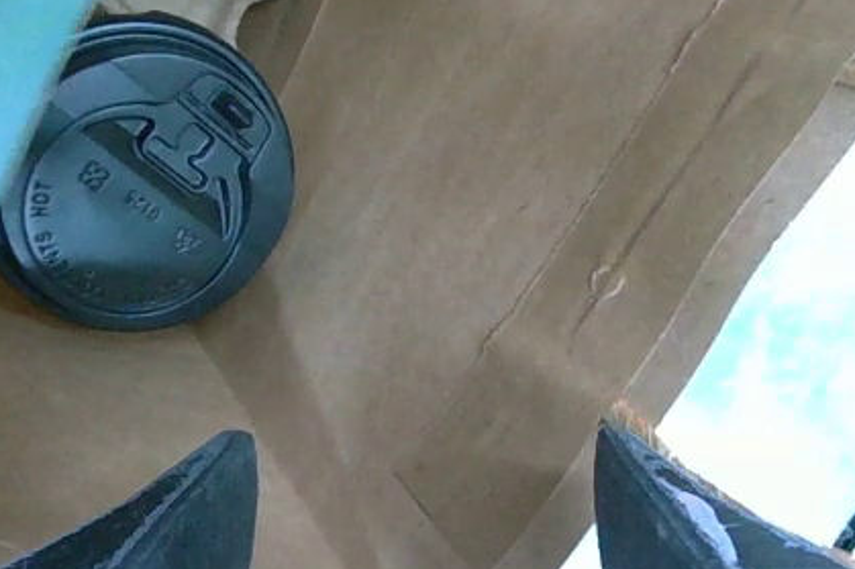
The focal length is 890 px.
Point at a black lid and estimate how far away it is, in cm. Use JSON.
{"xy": [139, 223], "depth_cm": 25.0}
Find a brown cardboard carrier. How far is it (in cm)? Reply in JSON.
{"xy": [560, 45], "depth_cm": 21.5}
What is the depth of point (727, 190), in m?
0.169
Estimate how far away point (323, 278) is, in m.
0.260
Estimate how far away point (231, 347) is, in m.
0.275
